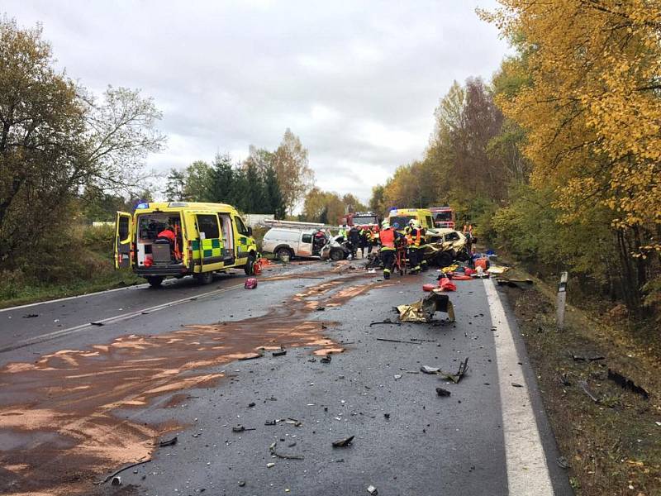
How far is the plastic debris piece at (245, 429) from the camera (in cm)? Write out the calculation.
Edges: (231, 429), (256, 429)
Physical size: about 18.6 cm
Size in pixels = 256 - 231 = 25 px
Focal length: about 470 px
Depth = focal length * physical size / size in pixels = 470 * 18.6 / 25 = 349.7 cm
